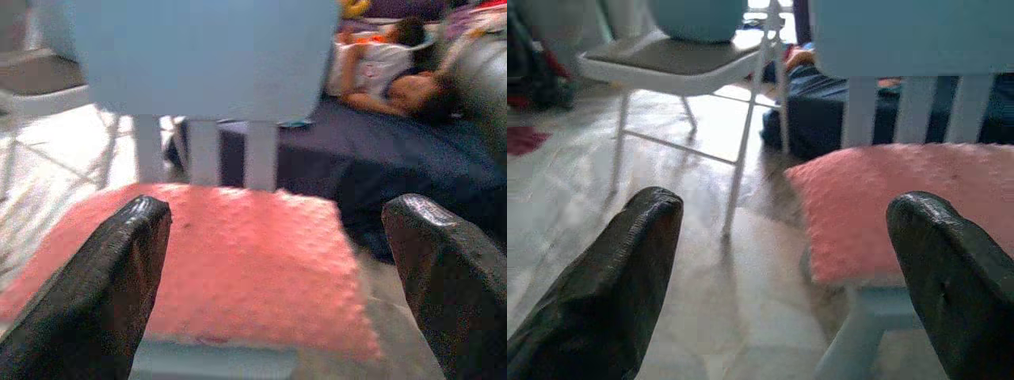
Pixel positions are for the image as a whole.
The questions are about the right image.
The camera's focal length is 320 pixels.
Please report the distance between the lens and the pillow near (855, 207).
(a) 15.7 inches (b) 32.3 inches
(a)
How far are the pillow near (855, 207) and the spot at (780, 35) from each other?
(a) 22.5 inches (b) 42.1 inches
(a)
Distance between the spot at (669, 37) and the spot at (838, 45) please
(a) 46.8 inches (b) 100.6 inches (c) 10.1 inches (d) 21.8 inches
(d)
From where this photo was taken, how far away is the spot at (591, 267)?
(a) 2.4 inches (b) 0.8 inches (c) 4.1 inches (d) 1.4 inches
(a)
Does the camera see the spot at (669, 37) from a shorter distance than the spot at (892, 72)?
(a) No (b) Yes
(a)
